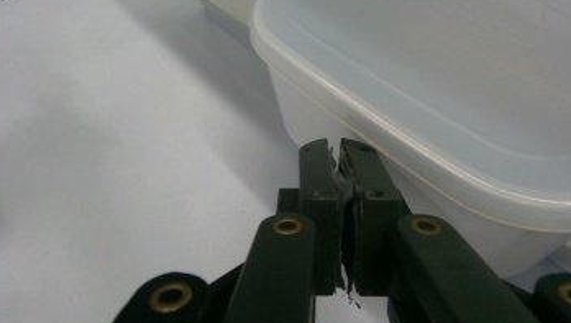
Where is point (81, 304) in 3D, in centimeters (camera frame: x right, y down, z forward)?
(-8.7, 6.1, 15.8)

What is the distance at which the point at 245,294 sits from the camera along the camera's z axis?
5.6cm

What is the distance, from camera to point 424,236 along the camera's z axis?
6.7 cm

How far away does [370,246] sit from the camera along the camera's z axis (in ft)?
0.254

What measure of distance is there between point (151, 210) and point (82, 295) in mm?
45

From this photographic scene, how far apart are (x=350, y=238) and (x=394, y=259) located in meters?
0.013

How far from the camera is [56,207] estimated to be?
188mm

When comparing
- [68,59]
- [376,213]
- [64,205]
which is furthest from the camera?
[68,59]

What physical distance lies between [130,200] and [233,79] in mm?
92

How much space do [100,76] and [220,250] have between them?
0.522ft

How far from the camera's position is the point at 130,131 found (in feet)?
0.690

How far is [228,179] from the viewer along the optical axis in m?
0.181

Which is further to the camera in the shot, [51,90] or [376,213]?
[51,90]

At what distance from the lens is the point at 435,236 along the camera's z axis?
0.067 metres

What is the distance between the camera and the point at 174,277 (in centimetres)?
6.4

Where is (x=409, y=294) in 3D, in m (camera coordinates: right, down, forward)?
(0.024, 0.025, 0.068)

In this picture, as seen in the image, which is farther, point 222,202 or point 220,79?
point 220,79

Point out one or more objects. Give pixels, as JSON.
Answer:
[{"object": "translucent white lidded plastic box", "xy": [483, 92]}]
